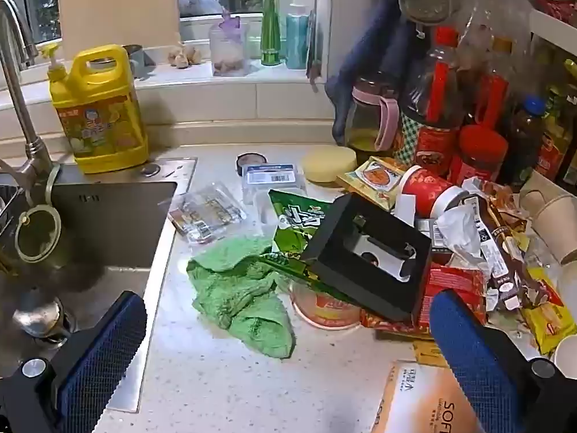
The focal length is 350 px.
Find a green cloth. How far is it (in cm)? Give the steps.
Pixel: (234, 284)
Edges: (200, 312), (275, 293)
Span in the image = √((275 - 200)² + (312 - 293)²) = 77 px
Actual span ≈ 8.6 cm
Depth = focal length · actual span / span in the image = 350 · 8.6 / 77 = 39.1 cm
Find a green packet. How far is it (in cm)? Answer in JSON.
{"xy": [301, 214], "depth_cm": 36.1}
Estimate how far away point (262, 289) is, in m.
0.39
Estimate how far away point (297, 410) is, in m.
0.30
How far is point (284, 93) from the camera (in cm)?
61.3
